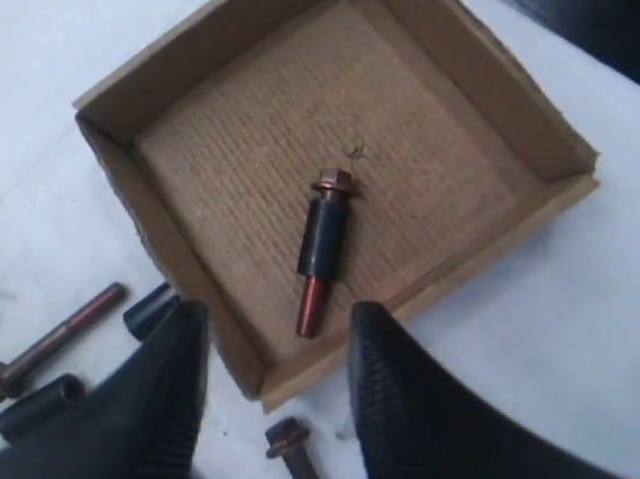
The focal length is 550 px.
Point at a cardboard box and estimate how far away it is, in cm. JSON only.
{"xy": [213, 52], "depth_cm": 26.1}
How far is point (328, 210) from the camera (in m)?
0.239
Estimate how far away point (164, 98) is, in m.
0.267
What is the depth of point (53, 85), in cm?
29.4
